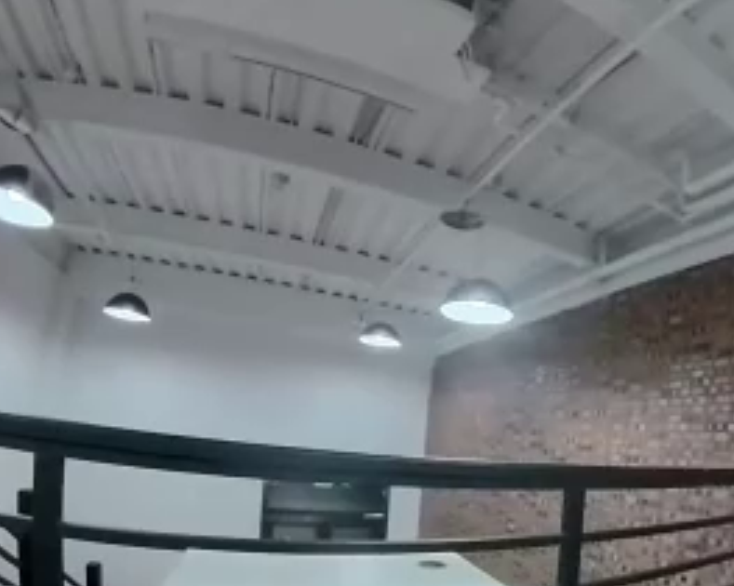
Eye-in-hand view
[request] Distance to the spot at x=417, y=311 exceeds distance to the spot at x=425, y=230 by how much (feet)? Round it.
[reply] 9
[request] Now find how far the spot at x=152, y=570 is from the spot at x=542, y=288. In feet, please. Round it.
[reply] 19
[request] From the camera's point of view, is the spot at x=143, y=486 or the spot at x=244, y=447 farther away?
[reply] spot at x=143, y=486
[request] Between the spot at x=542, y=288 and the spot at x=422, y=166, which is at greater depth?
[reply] spot at x=542, y=288
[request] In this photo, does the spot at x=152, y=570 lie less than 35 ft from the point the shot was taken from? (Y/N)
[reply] Y
